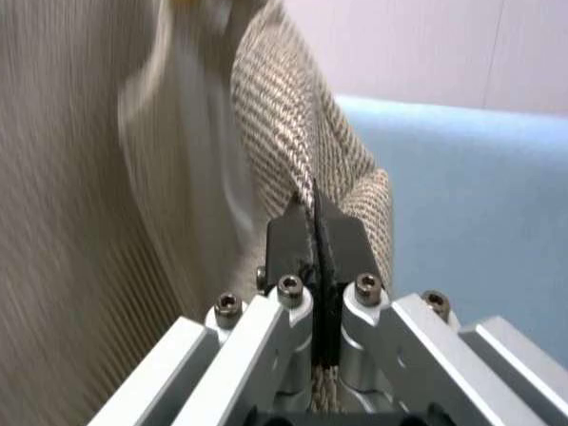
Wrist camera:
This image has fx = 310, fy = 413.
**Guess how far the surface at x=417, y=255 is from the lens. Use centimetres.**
~53.0 centimetres

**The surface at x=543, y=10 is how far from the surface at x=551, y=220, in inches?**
~10.4 inches

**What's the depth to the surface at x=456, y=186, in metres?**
~0.474 metres

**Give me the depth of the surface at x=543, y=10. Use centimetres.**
~47.8 centimetres

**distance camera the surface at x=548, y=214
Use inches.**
~15.3 inches

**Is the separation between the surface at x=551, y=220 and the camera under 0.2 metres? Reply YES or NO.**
NO

